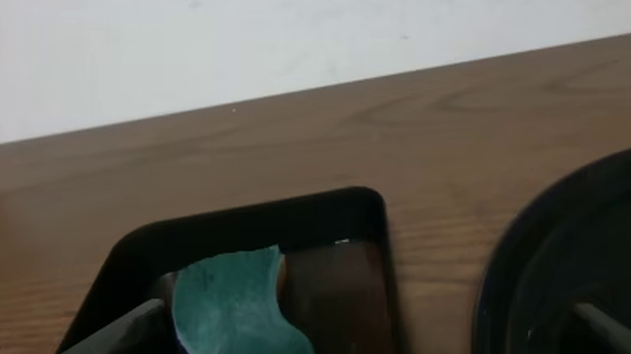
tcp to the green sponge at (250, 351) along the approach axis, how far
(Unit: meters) 0.121 meters from the fingertips.
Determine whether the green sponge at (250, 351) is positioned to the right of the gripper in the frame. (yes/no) no
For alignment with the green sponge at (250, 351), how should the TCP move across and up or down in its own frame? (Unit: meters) You'd move 0.061 meters left and 0.140 meters down.
